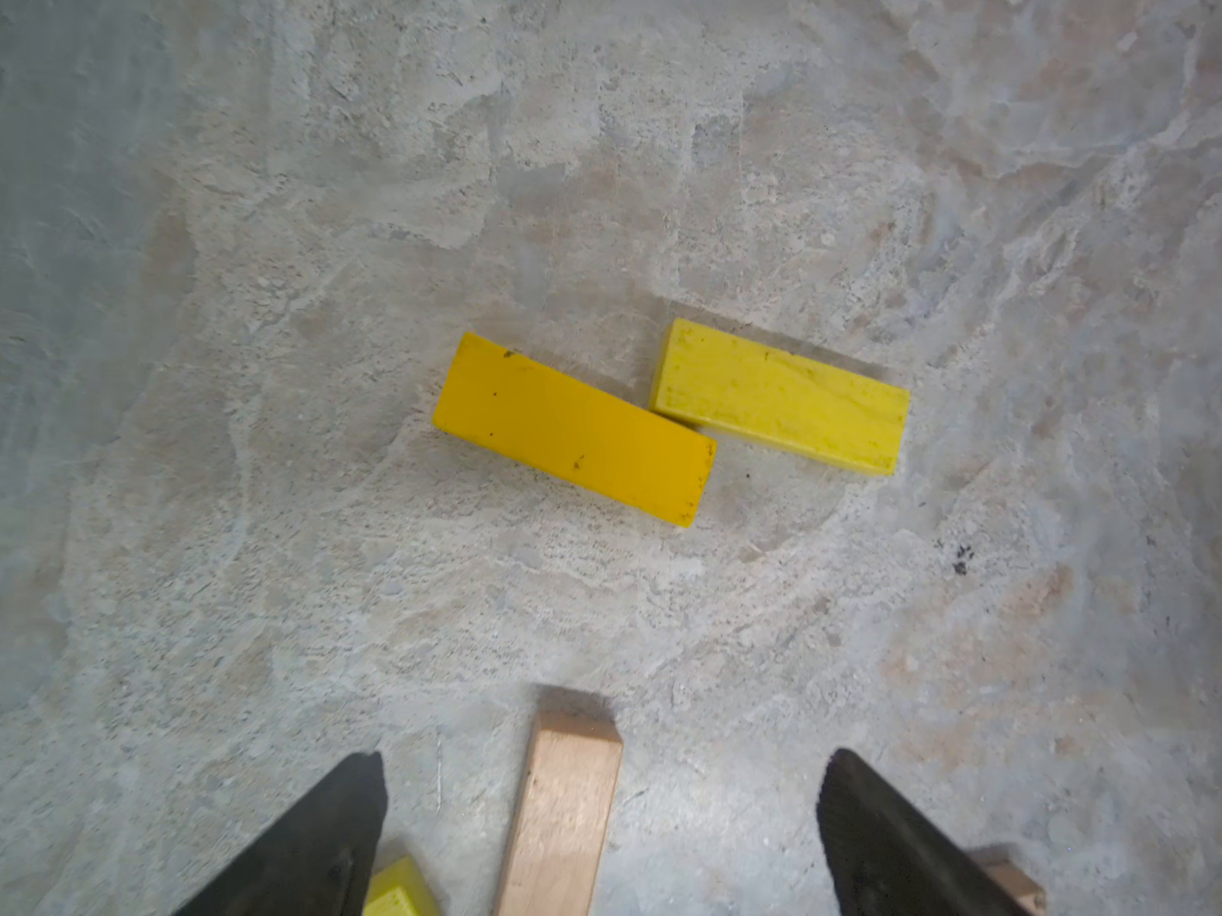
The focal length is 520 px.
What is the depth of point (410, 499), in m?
0.167
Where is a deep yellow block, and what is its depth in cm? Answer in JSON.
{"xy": [574, 427], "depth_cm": 16.3}
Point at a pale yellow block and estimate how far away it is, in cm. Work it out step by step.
Location: (780, 396)
Edges: (659, 362), (901, 438)
Span in pixels = √((901 - 659)² + (438 - 362)²) = 254 px
Physical span ≈ 8.7 cm
Distance from the camera = focal length · physical span / span in pixels = 520 · 8.7 / 254 = 17.8 cm
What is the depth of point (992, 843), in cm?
19.9
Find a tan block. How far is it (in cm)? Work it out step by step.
Location: (562, 816)
Edges: (517, 812), (605, 831)
Span in pixels = √((605 - 517)² + (831 - 812)²) = 90 px
Physical span ≈ 2.9 cm
Distance from the camera = focal length · physical span / span in pixels = 520 · 2.9 / 90 = 16.8 cm
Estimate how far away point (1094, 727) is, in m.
0.204
